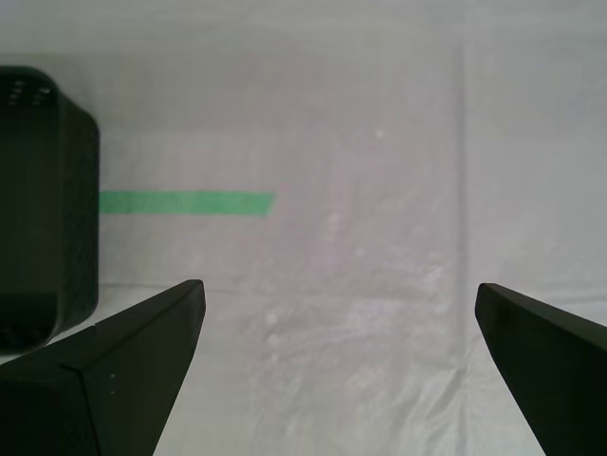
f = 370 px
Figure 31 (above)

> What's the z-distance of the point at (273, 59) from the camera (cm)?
31.3cm.
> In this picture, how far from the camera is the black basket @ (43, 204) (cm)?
29.6cm.
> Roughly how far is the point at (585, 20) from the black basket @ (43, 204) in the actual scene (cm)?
49.5cm.
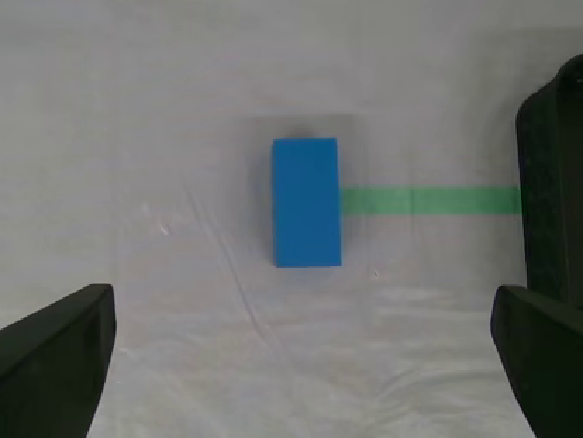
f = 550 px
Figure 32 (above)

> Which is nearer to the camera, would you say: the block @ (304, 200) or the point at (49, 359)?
The point at (49, 359).
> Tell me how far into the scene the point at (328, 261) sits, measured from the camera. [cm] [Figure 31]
30.9cm.
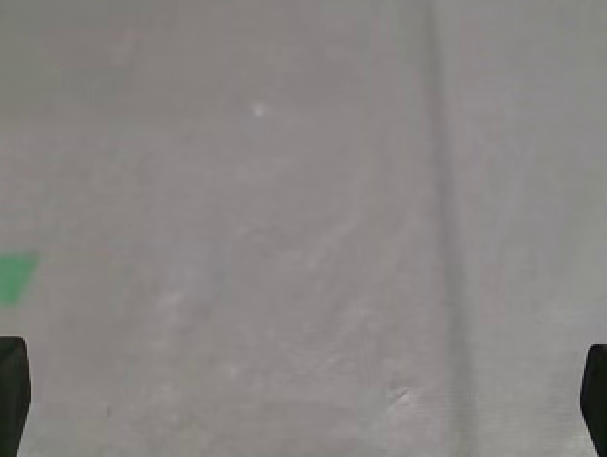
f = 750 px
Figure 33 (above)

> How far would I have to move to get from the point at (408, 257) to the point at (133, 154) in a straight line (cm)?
11.5cm.
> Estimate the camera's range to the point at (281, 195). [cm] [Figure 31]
30.9cm.
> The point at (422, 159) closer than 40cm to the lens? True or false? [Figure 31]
True.
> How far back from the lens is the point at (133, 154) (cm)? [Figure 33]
28.9cm.
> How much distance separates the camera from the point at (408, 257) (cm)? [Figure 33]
30.0cm.
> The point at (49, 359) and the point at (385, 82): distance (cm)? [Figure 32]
34.5cm.
